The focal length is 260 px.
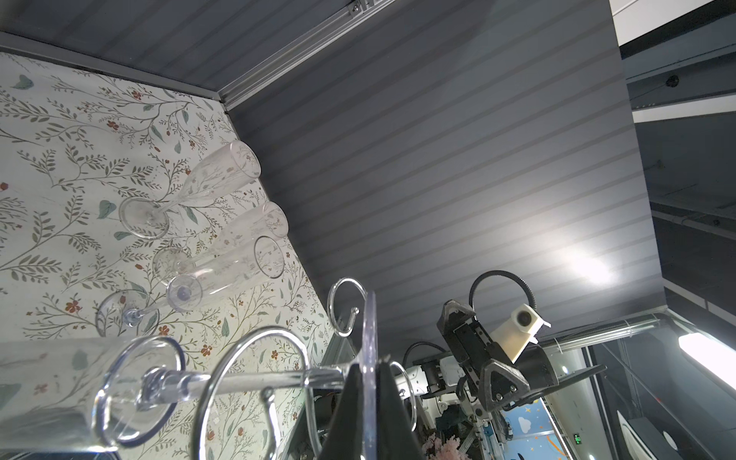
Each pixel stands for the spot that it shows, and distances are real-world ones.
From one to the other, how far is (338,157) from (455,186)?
34.6cm

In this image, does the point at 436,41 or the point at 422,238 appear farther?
the point at 422,238

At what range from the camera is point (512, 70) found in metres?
0.632

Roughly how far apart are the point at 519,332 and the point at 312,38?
0.766 m

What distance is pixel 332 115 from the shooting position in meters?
0.726

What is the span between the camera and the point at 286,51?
681 millimetres

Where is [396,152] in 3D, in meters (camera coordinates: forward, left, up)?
(0.725, -0.079, 0.205)

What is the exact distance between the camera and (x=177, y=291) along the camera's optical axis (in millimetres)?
313

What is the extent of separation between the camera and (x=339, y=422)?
6.6 cm

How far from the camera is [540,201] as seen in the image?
700 millimetres

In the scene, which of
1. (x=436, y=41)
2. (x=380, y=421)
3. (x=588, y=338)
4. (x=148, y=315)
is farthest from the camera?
(x=588, y=338)

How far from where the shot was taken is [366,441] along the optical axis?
66 millimetres

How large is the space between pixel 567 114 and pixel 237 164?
0.754 m

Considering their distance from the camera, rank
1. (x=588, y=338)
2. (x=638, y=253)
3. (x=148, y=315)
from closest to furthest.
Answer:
(x=148, y=315)
(x=638, y=253)
(x=588, y=338)

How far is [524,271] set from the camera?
0.760 meters

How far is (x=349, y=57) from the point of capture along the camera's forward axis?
68.2 cm

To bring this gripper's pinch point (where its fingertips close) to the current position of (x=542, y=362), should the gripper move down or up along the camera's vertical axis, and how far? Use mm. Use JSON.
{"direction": "down", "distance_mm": 149}

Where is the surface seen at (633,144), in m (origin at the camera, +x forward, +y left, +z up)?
(0.634, -0.655, 0.199)

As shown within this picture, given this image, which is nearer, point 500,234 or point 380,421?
point 380,421

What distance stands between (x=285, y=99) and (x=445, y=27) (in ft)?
1.484

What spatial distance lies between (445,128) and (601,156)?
1.293 feet

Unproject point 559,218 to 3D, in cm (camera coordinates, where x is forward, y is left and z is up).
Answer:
(70.5, -52.5, 3.0)

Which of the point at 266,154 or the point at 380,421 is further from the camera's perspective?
the point at 266,154

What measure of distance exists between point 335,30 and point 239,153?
0.490 meters

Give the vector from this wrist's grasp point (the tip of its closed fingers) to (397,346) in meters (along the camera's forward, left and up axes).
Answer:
(0.806, -0.102, -0.329)

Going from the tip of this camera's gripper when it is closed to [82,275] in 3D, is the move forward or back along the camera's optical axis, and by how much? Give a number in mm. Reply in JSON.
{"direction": "forward", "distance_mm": 227}

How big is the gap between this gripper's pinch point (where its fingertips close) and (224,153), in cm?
34.2
